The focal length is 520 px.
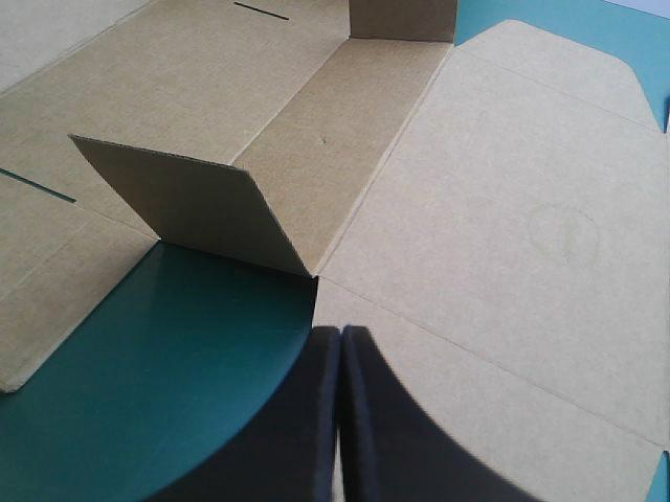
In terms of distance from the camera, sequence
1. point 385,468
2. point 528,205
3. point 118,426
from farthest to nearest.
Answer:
point 528,205 > point 118,426 > point 385,468

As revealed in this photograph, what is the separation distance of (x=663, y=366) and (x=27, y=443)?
31.6 cm

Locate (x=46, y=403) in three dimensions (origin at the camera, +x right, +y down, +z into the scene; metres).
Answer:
(-0.136, 0.084, 0.248)

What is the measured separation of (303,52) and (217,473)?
456 millimetres

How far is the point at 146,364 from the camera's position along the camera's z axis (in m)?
0.263

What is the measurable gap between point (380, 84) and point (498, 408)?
0.281m

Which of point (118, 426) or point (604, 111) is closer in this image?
point (118, 426)

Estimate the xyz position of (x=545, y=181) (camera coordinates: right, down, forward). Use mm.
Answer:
(150, -32, 368)

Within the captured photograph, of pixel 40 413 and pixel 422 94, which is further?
pixel 422 94

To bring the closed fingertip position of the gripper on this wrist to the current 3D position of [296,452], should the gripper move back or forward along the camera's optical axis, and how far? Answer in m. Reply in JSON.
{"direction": "back", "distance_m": 0.052}

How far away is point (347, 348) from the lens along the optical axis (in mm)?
105

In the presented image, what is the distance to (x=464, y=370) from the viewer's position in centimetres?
26.8

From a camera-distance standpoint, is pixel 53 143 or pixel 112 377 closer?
pixel 112 377

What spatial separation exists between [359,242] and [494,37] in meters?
0.301

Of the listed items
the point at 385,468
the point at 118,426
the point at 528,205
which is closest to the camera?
the point at 385,468

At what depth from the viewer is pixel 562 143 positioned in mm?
398

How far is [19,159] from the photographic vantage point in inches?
14.30

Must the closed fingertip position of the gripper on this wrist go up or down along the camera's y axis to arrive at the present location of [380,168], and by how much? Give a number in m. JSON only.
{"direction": "up", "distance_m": 0.073}

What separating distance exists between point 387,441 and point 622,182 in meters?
0.364

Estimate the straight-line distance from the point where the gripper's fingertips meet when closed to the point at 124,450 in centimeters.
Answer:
16.3

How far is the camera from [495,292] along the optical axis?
0.302 m

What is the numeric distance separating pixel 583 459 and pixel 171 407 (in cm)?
19.5

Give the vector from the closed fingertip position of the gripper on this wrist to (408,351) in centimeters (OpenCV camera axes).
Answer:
(3.8, 3.4, 15.1)

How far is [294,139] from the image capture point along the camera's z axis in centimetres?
38.2

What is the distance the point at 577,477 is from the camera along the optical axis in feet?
0.778

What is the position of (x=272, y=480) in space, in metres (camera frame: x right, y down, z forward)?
(-0.007, 0.031, 0.063)

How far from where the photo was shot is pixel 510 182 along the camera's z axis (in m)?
0.365
